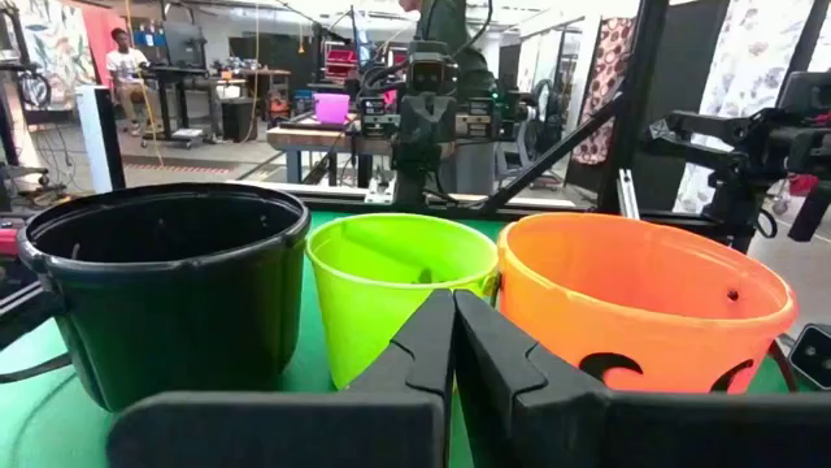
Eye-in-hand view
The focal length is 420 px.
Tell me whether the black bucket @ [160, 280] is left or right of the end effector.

left

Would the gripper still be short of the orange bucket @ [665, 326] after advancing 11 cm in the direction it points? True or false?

false

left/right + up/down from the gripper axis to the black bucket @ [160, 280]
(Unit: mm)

148 mm left / 42 mm down

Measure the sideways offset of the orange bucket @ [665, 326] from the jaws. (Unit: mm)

109 mm right

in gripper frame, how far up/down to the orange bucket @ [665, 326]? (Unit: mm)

54 mm down

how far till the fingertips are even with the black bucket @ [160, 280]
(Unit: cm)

about 10.5 cm

